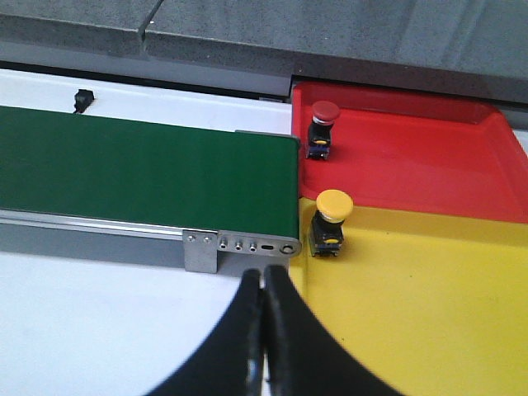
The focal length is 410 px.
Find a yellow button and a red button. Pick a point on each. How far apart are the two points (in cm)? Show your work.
Yellow button: at (334, 202), depth ≈ 40.7 cm
Red button: at (325, 110), depth ≈ 51.4 cm
Difference in the image plane ≈ 11.2 cm
Depth difference = 51.4 − 40.7 = 10.7 cm
Straight-line distance = √(difference in the image plane² + depth difference²) = √(11.2² + 10.7²) = 15.5 cm
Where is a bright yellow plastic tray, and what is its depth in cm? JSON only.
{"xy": [422, 294], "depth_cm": 42.7}
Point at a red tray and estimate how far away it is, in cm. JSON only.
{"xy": [409, 150], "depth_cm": 59.1}
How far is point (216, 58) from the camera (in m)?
0.600
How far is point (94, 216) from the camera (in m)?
0.380
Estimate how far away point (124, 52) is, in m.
0.601
